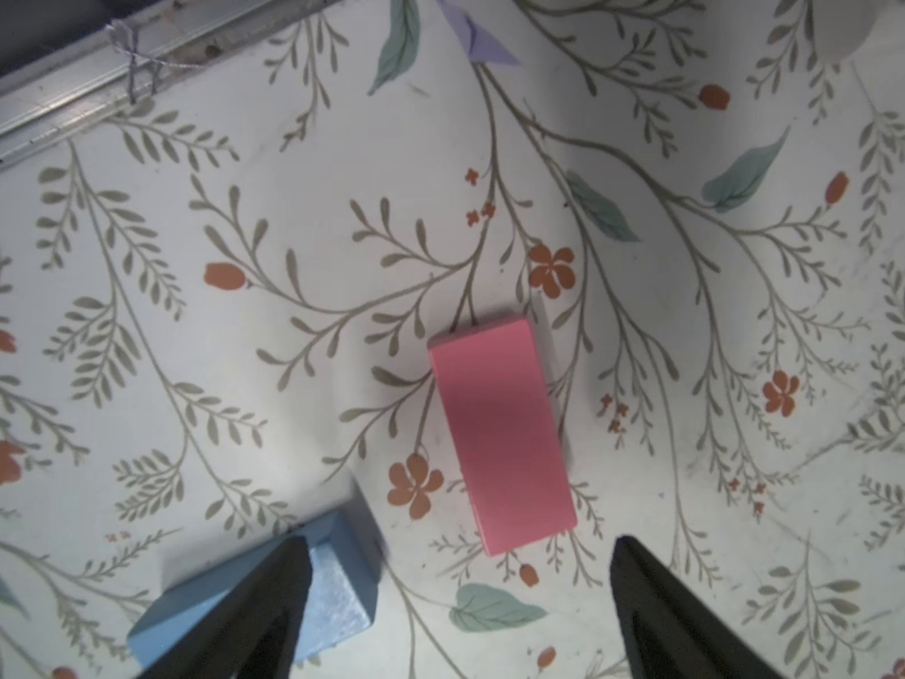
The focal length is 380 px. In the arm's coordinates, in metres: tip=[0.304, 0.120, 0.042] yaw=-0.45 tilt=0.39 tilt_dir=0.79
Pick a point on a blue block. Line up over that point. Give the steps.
Blue block: at (339, 581)
Spot straight below the gripper: (447, 497)
Offset right in the image ~ -0.031 m
Offset up in the image ~ -0.013 m
Image right, in the arm's axes = (cos(yaw), sin(yaw)) = (cos(-0.45), sin(-0.45)) = (0.900, -0.435)
Image up, in the arm's axes = (-sin(yaw), cos(yaw)) = (0.435, 0.900)
Move = offset right * image right + offset up * image up = -0.031 * (0.900, -0.435) + (-0.013) * (0.435, 0.900) = (-0.034, 0.002) m
Goal = tip + move = (0.304, 0.120) + (-0.034, 0.002) = (0.270, 0.122) m
Length of the move = sqrt((-0.034)**2 + 0.002**2) = 0.034 m
Lined up to begin with (within 0.02 m)? 0.034 >= 0.02, so no
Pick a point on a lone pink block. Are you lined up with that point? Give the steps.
Lone pink block: at (501, 434)
Spot straight below the gripper: (447, 497)
Offset right in the image ~ 0.014 m
Offset up in the image ~ 0.024 m
Image right, in the arm's axes = (cos(yaw), sin(yaw)) = (cos(-0.45), sin(-0.45)) = (0.900, -0.435)
Image up, in the arm's axes = (-sin(yaw), cos(yaw)) = (0.435, 0.900)
Move = offset right * image right + offset up * image up = 0.014 * (0.900, -0.435) + 0.024 * (0.435, 0.900) = (0.023, 0.016) m
Goal = tip + move = (0.304, 0.120) + (0.023, 0.016) = (0.327, 0.136) m
Length of the move = sqrt(0.023**2 + 0.016**2) = 0.028 m
Lined up (within 0.02 m)? 0.028 >= 0.02, so no
